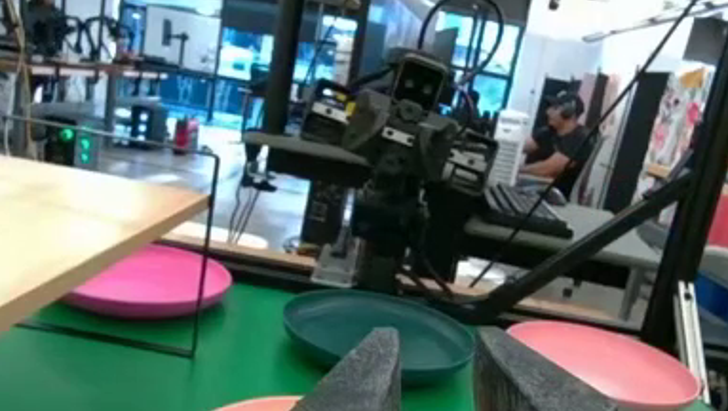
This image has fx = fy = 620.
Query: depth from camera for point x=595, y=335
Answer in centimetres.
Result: 72.4 centimetres
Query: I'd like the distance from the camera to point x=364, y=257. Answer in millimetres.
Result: 787 millimetres
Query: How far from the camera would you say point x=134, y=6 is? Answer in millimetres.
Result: 5156 millimetres
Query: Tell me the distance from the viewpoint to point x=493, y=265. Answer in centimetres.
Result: 110.3 centimetres
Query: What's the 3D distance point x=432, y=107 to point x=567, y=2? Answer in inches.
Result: 199.9 inches
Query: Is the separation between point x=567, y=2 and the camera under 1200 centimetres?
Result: Yes
